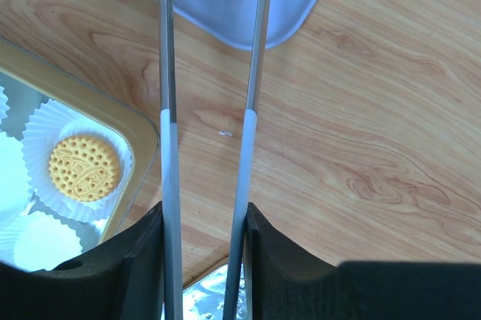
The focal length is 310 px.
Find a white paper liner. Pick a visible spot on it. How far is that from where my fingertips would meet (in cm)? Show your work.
Where the fingertips would meet: at (207, 208), depth: about 14.9 cm
White paper liner: at (57, 123), depth: about 20.6 cm
Ahead = object depth - fingertip depth = 20.6 - 14.9 = 5.7 cm
Right of the fingertips: about -10.4 cm
Down from the fingertips: about -5.0 cm
Distance = sqrt(ahead^2 + right^2 + down^2) = sqrt(5.7^2 + (-10.4)^2 + (-5.0)^2) = 12.9 cm
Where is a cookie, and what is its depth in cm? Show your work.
Pixel: (85, 166)
Opposite edges: (49, 165), (120, 172)
Apparent span = sqrt((120 - 49)^2 + (172 - 165)^2) = 71 px
True span: about 5.0 cm
Distance from the camera = focal length * true span / apparent span = 310 * 5.0 / 71 = 21.8 cm
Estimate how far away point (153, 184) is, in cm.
23.2
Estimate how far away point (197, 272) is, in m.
0.254
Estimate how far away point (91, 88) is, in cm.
21.2
